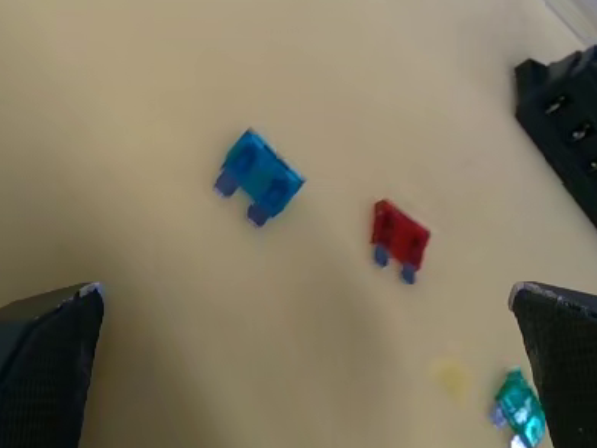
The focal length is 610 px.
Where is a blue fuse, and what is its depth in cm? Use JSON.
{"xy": [254, 168], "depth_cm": 13.2}
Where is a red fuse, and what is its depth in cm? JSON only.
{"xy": [399, 237], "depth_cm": 15.6}
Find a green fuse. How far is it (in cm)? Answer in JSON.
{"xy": [518, 409], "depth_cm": 15.7}
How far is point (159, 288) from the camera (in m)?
0.12
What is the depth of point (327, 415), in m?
0.12
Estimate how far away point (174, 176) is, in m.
0.13
